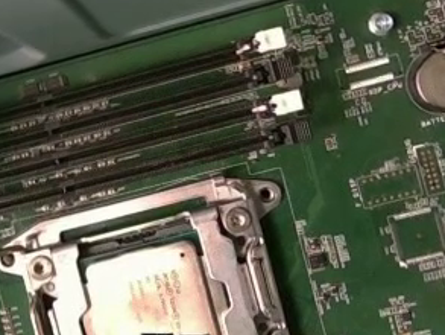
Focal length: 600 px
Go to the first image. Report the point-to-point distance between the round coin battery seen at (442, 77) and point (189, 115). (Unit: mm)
The vector from the round coin battery seen at (442, 77) to point (189, 115) has a length of 84 millimeters.
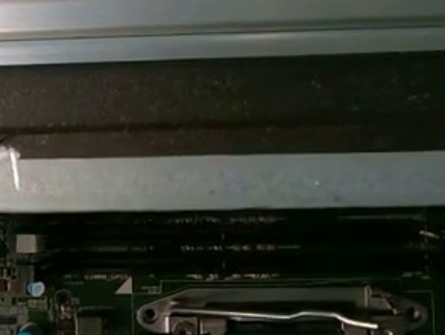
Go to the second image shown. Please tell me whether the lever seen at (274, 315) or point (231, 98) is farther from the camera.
Looking at the lever seen at (274, 315) and point (231, 98), the one further back is the lever seen at (274, 315).
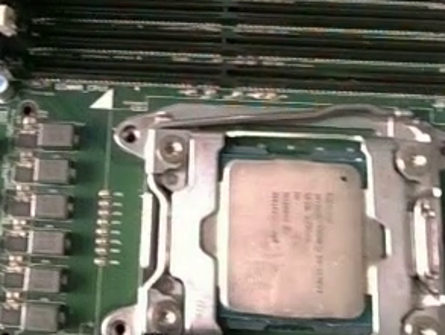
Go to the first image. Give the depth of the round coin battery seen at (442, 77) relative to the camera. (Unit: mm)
The estimated depth of the round coin battery seen at (442, 77) from the camera is 207 millimeters.
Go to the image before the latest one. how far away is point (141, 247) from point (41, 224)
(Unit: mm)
The vector from point (41, 224) to point (141, 247) has a length of 38 millimeters.
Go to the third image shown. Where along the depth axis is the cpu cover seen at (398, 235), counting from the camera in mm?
Looking through the camera, the cpu cover seen at (398, 235) is about 177 millimeters away.
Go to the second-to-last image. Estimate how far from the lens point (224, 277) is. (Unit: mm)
The distance from the camera to point (224, 277) is 225 millimeters.
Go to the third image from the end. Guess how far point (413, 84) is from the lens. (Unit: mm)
The distance from the camera to point (413, 84) is 209 millimeters.
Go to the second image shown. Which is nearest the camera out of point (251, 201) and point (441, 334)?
Of point (251, 201) and point (441, 334), the lower depth value goes to point (251, 201).
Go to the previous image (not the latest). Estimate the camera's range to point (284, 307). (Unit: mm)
From where the picture was taken, point (284, 307) is about 226 millimeters away.
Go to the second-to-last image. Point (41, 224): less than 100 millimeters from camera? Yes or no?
No.
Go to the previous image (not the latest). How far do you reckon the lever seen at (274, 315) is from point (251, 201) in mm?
The lever seen at (274, 315) and point (251, 201) are 157 millimeters apart.
